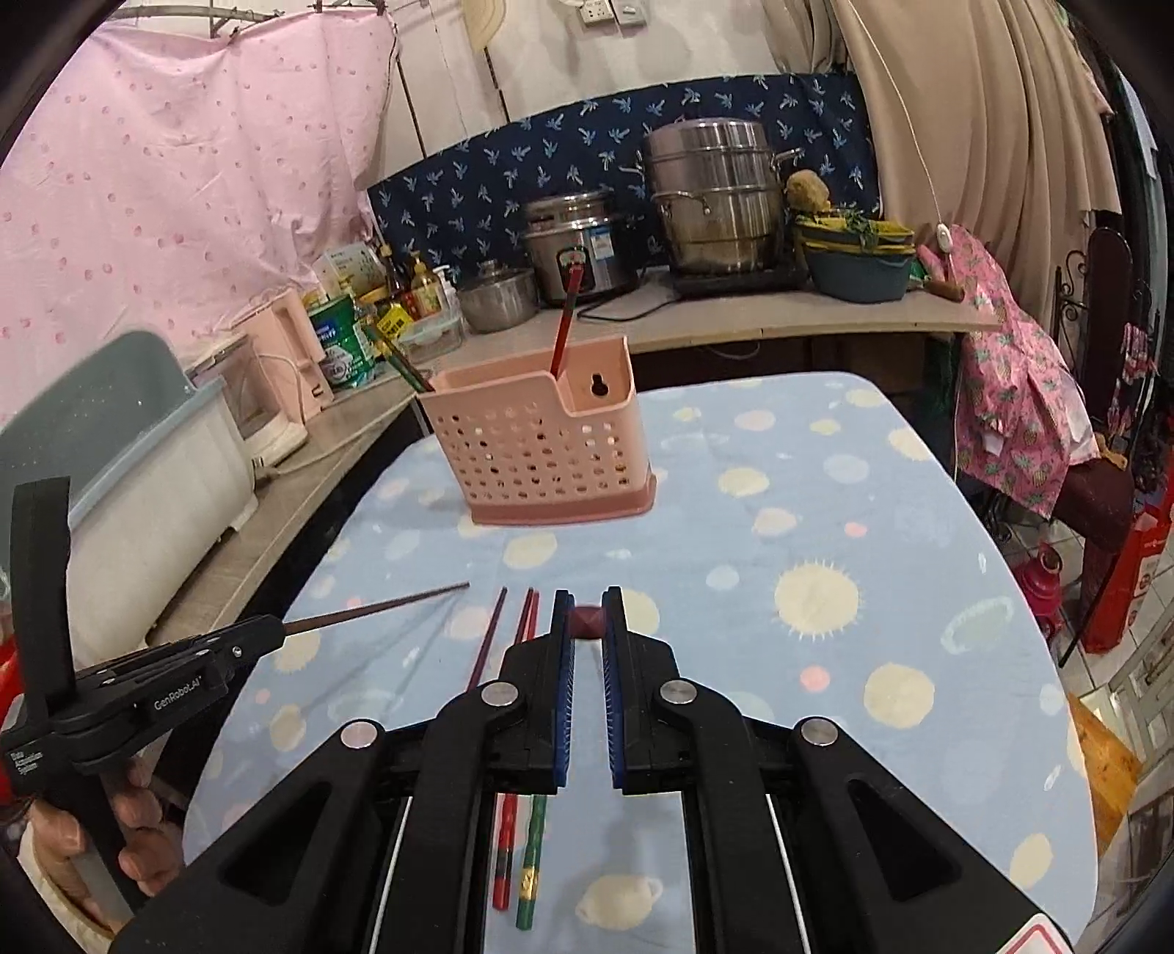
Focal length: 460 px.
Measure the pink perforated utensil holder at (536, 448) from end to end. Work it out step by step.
True span ≈ 15.8 cm
Edge pixels: (520, 355), (555, 523)
Apparent span = √((555 − 520)² + (523 − 355)²) = 172 px
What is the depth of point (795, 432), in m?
0.442
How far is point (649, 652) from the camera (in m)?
0.093
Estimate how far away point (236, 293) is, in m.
0.664
